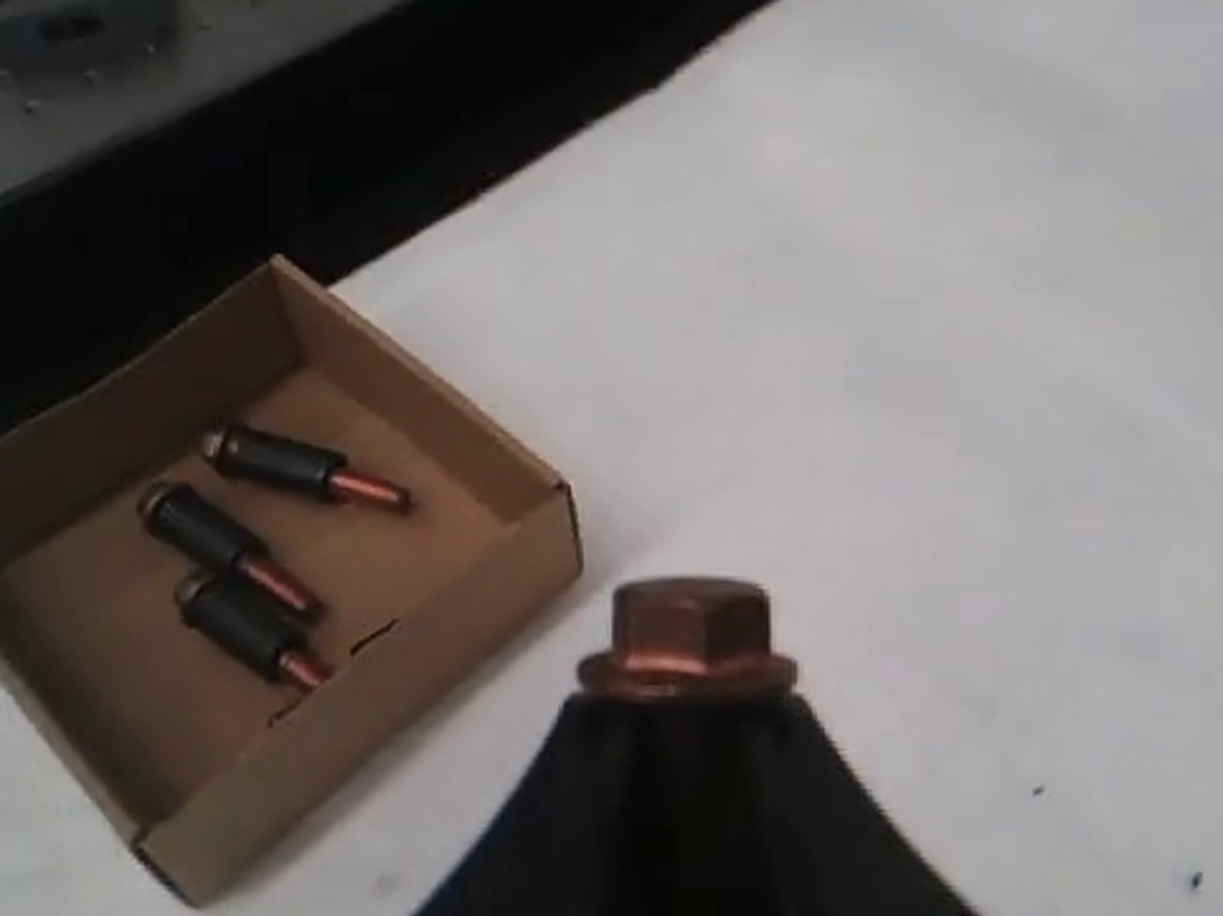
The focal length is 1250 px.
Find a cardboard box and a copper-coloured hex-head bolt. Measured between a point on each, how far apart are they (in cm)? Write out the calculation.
Cardboard box: pixel (62, 597), depth ≈ 36.7 cm
Copper-coloured hex-head bolt: pixel (688, 635), depth ≈ 10.8 cm
Offset across the image ≈ 18.1 cm
Depth offset = 36.7 − 10.8 = 25.9 cm
Straight-line distance = √(offset across the image² + depth offset²) = √(18.1² + 25.9²) = 31.6 cm
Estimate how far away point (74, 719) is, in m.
0.337
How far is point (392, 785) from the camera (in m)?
0.337
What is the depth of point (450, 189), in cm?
45.1
